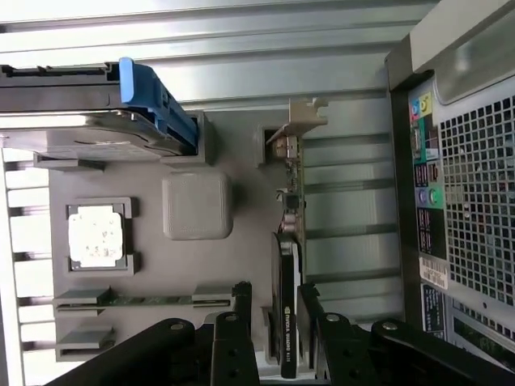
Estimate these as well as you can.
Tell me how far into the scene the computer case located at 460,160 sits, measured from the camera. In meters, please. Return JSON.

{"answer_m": 0.203}

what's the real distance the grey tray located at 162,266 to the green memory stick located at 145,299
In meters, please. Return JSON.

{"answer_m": 0.029}

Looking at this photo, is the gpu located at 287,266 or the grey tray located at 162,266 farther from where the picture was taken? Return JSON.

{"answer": "grey tray"}

